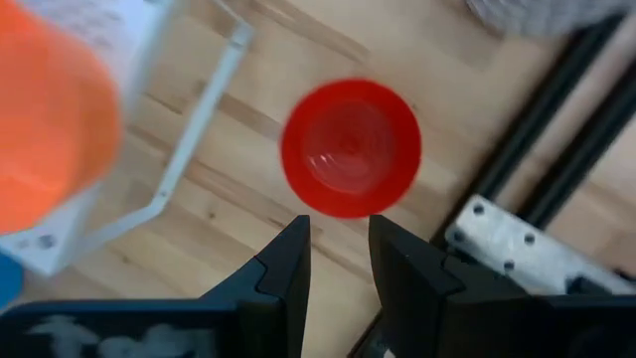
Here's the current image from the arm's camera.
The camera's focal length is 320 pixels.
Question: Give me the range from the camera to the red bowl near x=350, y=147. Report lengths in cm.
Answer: 31.0cm.

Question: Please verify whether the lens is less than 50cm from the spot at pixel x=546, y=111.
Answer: Yes.

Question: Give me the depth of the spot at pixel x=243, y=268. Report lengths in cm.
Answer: 6.9cm.

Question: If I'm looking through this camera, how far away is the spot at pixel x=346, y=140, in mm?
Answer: 309mm.

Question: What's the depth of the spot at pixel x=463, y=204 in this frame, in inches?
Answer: 12.3in.

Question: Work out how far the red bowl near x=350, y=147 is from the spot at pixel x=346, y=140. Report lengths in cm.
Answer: 0.8cm.

